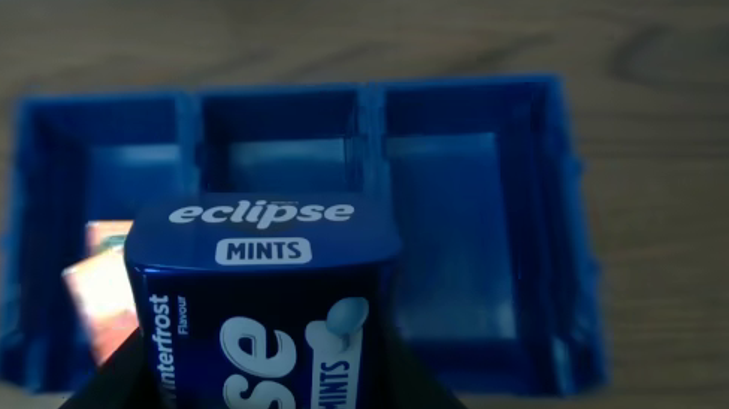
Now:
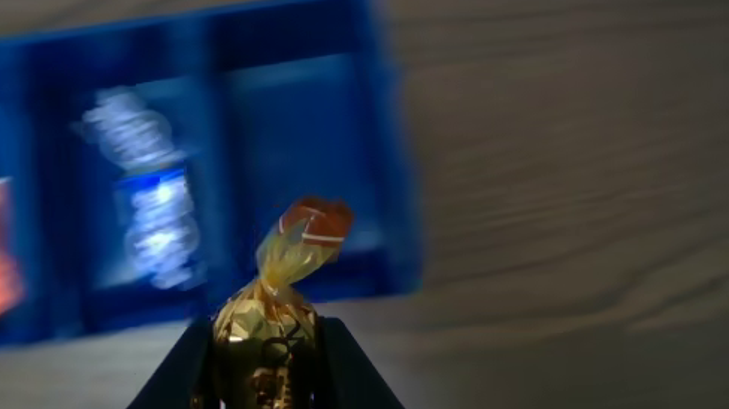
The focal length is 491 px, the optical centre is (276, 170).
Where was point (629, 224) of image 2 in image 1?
out of view
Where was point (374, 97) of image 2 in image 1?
[555, 186]
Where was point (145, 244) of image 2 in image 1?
hidden
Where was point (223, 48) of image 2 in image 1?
[390, 118]
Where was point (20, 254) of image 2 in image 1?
hidden
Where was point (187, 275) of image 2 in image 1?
hidden
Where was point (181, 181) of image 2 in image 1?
hidden
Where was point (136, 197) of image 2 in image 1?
hidden
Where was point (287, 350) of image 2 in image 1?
moved
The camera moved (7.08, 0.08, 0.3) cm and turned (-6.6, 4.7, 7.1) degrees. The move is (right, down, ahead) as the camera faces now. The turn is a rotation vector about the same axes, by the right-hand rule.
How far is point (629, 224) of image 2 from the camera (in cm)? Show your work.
Same point in image 1: out of view, so can't triangulate
Estimated depth ≈ 32.0 cm
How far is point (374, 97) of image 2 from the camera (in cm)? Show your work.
Same point in image 1: (555, 186)
Lens distortion: small
Corrected for the turn = (555, 186) rotated by (6.6, -4.7, -7.1) degrees = (502, 99)
Shift in x = 502 − 374 = 128 px
Pixels from centre = 502 − 276 = 226 px
Depth = (focal length × move right − pixels from centre × move ahead) / shift = (491 × 7.08 − 226 × 0.3) / 128 = (3476.28 − 67.8) / 128 = 3408.48 / 128 = 26.6 cm
